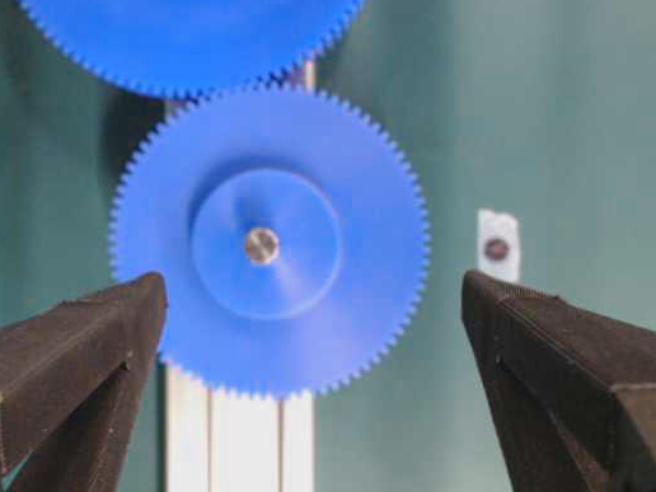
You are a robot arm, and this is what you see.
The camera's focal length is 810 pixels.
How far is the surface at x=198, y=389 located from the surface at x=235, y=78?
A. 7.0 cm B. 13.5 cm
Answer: B
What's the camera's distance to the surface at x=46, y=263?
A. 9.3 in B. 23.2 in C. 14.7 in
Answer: C
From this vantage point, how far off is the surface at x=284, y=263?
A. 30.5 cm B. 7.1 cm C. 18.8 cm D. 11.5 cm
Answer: A
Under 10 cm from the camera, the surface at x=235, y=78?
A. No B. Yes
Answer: A
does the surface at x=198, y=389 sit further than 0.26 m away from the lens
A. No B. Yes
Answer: B
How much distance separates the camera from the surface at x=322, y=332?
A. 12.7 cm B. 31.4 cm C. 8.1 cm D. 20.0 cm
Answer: B
